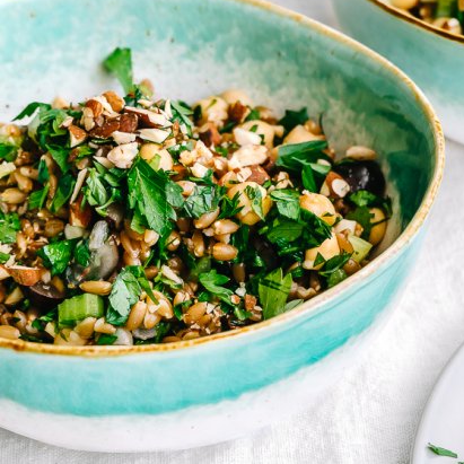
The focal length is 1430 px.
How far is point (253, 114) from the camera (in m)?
0.47
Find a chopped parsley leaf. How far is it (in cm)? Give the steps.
Pixel: (121, 67)
Opposite edges: (115, 49), (129, 92)
Span in the image = √((129 − 115)² + (92 − 49)²) = 45 px
True span ≈ 1.5 cm
Depth = focal length × true span ÷ span in the image = 1430 × 1.5 ÷ 45 = 47.7 cm
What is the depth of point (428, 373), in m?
0.44
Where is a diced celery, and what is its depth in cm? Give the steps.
Pixel: (80, 308)
Opposite edges: (59, 316), (103, 300)
Span in the image = √((103 − 59)² + (316 − 300)²) = 47 px
True span ≈ 1.3 cm
Depth = focal length × true span ÷ span in the image = 1430 × 1.3 ÷ 47 = 39.6 cm
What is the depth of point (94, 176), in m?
0.41
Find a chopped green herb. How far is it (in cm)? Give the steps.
Pixel: (123, 297)
Opposite edges: (115, 325), (131, 270)
Span in the image = √((131 − 115)² + (325 − 270)²) = 57 px
True span ≈ 1.6 cm
Depth = focal length × true span ÷ span in the image = 1430 × 1.6 ÷ 57 = 40.1 cm
